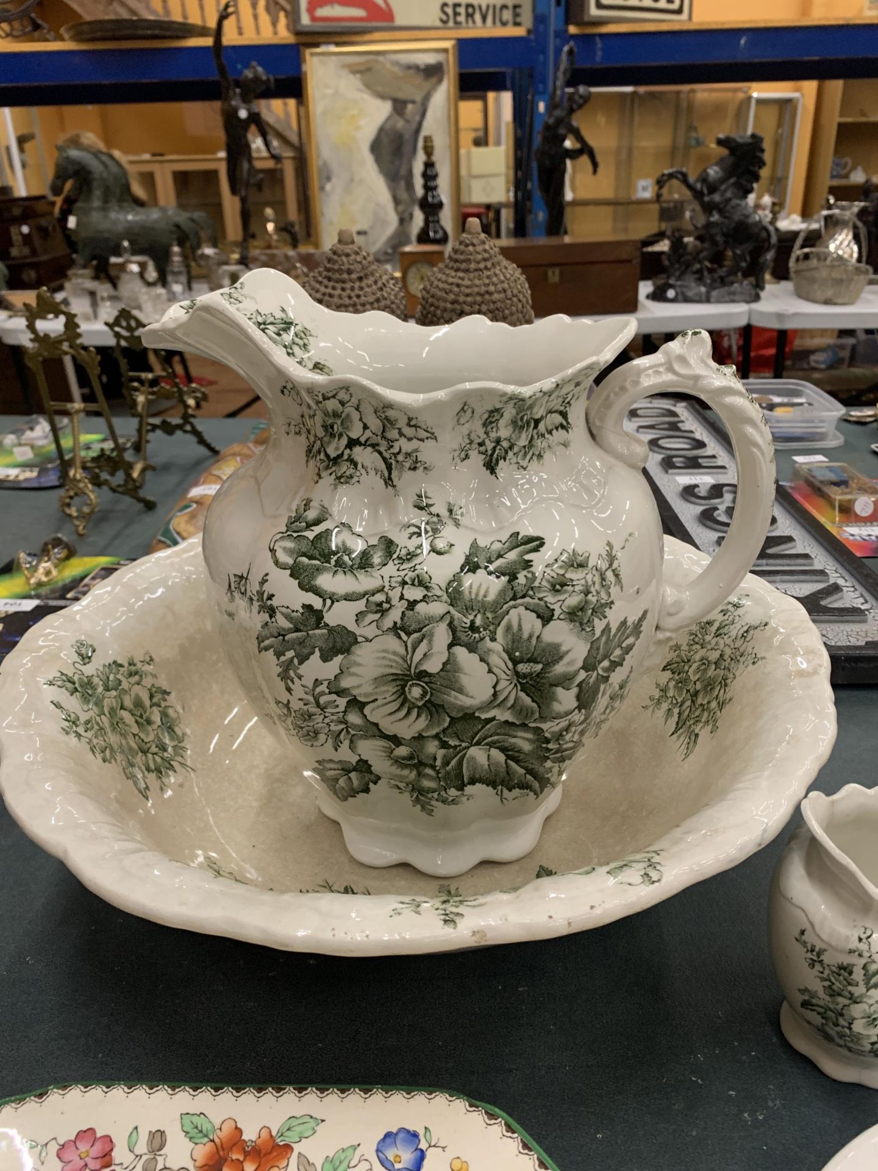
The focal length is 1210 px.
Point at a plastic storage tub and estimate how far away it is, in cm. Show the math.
Pixel: (797, 412)
Edge pixels: (745, 382), (843, 440)
Apparent span = sqrt((843 - 745)**2 + (440 - 382)**2) = 114 px
True span ~ 14.5 cm
Depth = focal length * true span / apparent span = 1210 * 14.5 / 114 = 153.9 cm
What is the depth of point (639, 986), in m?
0.873
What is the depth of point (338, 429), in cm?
83.6
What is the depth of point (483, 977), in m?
0.882
